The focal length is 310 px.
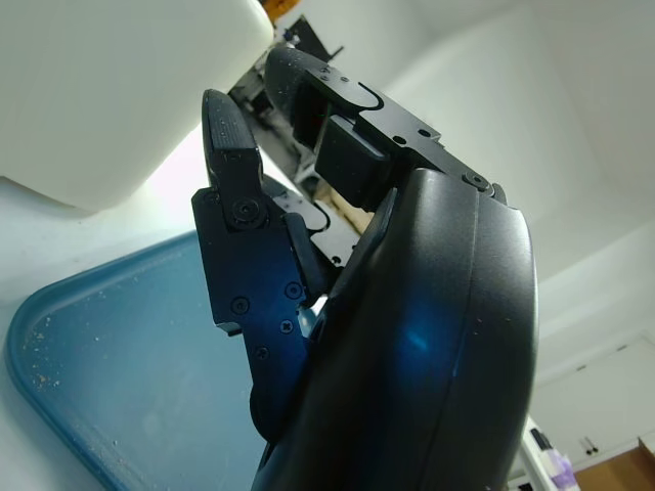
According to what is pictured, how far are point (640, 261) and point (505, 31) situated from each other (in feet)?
9.305

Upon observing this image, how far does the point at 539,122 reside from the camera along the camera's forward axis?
10.803ft

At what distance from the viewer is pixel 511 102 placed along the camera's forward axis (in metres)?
3.309

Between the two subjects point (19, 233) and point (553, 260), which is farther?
point (553, 260)

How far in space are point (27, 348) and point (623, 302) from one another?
15.667 ft

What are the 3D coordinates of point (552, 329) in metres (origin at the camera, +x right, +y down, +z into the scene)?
(2.678, 1.020, 3.461)

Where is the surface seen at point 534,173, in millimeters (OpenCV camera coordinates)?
(2445, -748, 3423)

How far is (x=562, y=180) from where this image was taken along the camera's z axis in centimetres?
341.4

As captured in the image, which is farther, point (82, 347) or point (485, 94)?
point (485, 94)

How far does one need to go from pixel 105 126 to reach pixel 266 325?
15.4 centimetres

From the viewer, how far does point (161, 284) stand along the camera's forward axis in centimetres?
21.2

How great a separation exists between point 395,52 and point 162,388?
405.9cm

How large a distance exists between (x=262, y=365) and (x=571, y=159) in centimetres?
441.7

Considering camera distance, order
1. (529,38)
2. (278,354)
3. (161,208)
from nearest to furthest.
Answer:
1. (278,354)
2. (161,208)
3. (529,38)

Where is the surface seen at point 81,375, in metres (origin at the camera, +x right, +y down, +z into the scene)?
(-0.112, 0.065, 0.145)

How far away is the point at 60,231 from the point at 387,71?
3.945 m

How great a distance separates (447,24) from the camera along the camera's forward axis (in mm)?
3295

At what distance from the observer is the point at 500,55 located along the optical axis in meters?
3.236

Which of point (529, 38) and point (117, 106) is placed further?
point (529, 38)

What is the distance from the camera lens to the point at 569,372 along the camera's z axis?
348.5cm

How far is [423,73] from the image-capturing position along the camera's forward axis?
3444mm

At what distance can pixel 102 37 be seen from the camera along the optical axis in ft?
0.434

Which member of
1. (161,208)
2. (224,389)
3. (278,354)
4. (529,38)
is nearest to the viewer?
(278,354)
